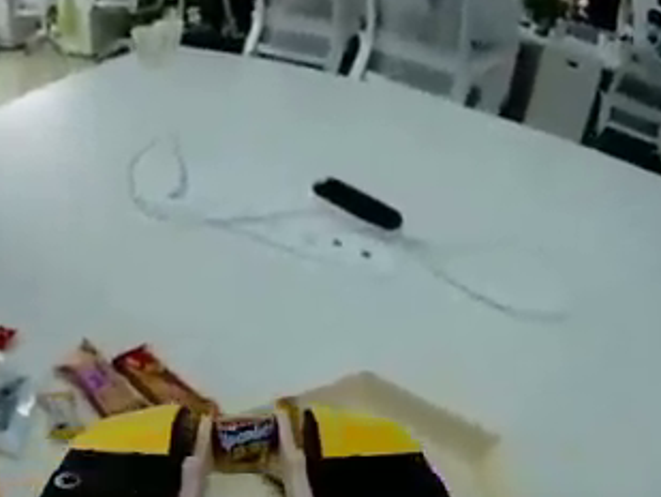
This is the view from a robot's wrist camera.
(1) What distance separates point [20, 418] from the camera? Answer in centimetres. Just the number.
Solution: 24.8
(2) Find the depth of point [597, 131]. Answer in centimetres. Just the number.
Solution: 230.8
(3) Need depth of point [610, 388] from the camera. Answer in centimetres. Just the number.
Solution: 36.5
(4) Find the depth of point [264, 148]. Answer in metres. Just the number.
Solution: 0.631
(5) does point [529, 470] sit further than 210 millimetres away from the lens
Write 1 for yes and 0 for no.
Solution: 1
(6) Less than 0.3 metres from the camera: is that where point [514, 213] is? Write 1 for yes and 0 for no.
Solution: 0
